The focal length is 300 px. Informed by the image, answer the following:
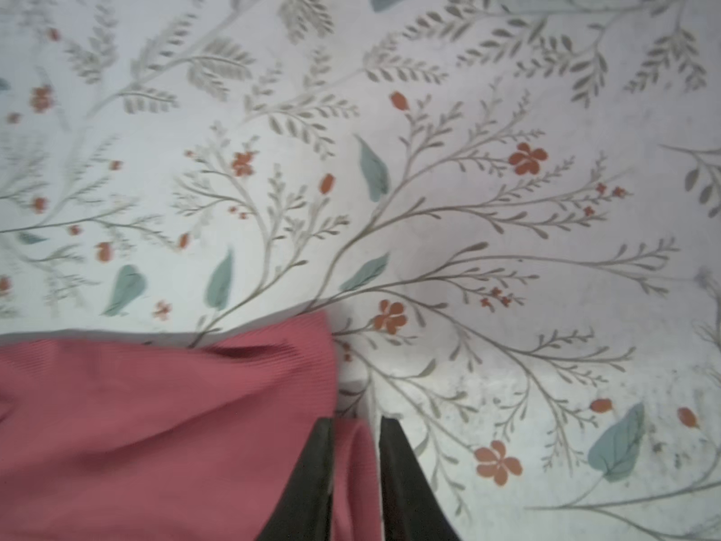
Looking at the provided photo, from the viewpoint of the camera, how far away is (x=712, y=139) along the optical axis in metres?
0.123

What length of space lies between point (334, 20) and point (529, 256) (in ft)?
0.473

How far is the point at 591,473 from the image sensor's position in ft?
0.432

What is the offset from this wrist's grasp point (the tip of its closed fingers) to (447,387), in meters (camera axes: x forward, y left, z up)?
(0.047, -0.042, -0.002)

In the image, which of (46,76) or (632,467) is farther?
(46,76)

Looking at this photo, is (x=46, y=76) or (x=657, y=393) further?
(x=46, y=76)

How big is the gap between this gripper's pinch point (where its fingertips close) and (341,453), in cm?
6.1

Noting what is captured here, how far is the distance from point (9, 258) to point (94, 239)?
2.56 inches

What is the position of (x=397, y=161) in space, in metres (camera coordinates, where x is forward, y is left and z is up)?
(0.146, -0.018, 0.050)

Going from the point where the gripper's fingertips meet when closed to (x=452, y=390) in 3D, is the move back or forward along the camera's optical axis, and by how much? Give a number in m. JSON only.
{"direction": "forward", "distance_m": 0.046}

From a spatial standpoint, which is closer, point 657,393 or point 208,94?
point 657,393

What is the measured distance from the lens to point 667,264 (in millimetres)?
126

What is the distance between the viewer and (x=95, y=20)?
0.176 m

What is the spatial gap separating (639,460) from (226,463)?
0.187m

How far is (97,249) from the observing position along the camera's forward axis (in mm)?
176

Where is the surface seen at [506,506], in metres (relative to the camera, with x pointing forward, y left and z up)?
(0.138, -0.065, -0.098)

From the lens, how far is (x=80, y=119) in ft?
0.583

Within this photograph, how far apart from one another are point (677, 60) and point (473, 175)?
9.1cm

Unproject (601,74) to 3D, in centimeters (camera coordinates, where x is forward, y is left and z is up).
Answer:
(13.0, -10.5, 8.0)

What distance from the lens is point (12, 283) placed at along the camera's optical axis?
0.187m

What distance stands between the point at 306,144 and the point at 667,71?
6.31 inches

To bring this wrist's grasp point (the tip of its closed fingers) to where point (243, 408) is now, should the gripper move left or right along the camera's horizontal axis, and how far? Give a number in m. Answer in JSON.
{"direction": "left", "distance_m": 0.058}

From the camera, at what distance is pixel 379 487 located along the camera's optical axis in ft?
0.490

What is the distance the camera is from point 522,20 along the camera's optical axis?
0.135 m

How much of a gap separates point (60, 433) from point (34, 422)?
0.77 inches
